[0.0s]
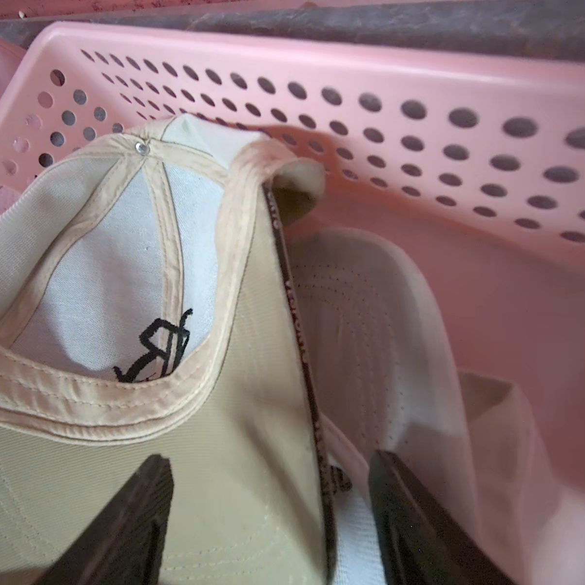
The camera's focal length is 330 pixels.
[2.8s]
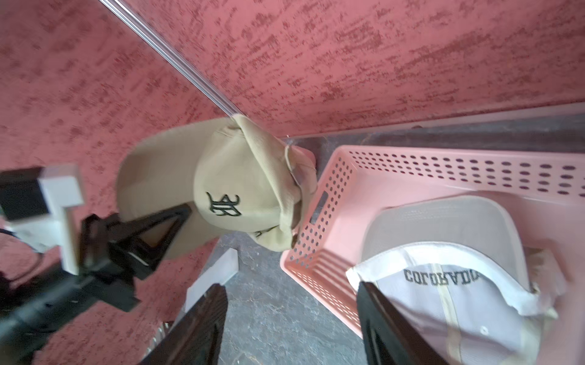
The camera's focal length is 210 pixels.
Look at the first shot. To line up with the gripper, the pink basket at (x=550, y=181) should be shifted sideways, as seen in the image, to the left.
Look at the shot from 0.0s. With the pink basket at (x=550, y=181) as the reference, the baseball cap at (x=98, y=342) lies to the left in the picture.
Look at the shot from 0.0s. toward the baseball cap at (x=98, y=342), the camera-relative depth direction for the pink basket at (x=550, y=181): farther
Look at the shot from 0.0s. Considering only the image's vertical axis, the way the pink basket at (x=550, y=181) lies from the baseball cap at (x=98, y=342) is up.
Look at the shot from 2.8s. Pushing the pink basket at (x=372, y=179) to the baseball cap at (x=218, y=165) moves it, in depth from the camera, closer
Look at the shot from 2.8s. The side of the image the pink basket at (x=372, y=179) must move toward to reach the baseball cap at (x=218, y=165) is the left.
